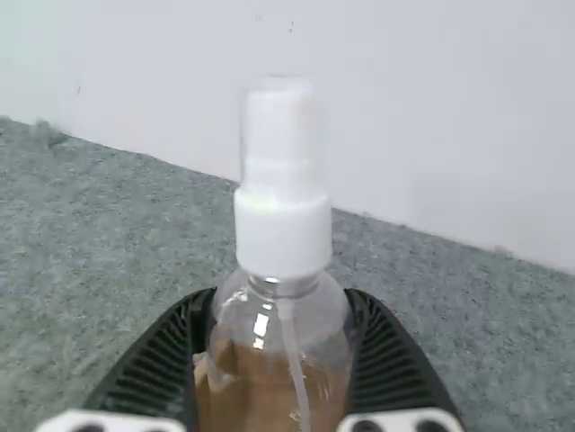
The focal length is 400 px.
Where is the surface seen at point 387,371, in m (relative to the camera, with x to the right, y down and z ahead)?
(0.020, 0.034, 0.089)

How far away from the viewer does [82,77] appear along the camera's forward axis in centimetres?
35.2

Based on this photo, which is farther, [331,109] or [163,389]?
[331,109]

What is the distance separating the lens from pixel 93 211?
0.296m

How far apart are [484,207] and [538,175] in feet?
0.128

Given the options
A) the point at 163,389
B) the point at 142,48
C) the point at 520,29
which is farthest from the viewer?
the point at 142,48

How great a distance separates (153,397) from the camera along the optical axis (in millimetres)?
82

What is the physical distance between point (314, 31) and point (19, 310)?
0.794ft

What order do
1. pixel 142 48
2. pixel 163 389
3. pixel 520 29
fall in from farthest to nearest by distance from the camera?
pixel 142 48 > pixel 520 29 > pixel 163 389

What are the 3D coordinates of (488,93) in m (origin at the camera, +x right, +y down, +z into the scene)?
(0.114, -0.073, 0.240)

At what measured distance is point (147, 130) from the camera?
0.350m

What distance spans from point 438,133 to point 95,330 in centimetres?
23.6

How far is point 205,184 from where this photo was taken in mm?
330

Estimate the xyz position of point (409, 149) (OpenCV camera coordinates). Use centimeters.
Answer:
(7.8, -4.6, 27.7)

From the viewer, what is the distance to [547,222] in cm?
27.0

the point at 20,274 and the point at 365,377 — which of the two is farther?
the point at 20,274

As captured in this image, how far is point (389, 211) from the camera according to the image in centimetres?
31.4

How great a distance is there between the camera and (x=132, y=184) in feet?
1.065

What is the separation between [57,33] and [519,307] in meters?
0.415

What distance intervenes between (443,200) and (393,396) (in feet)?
0.755

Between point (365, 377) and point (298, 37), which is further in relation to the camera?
point (298, 37)

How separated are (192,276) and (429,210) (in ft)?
0.573

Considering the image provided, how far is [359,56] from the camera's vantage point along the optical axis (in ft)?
0.845
